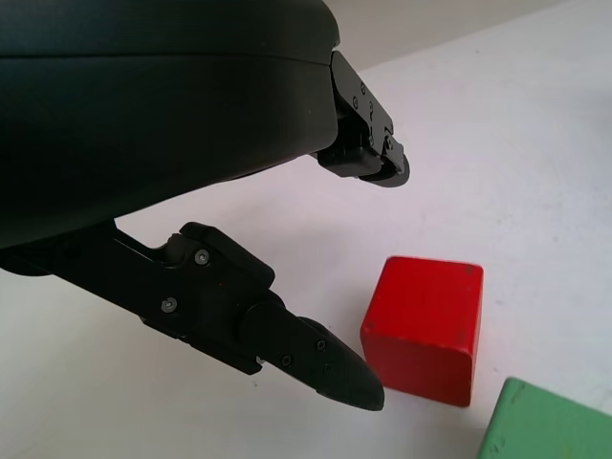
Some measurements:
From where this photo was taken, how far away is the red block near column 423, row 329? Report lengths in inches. 6.5 in
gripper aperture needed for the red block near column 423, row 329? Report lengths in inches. 2.0 in
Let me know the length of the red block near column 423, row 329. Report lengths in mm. 70 mm
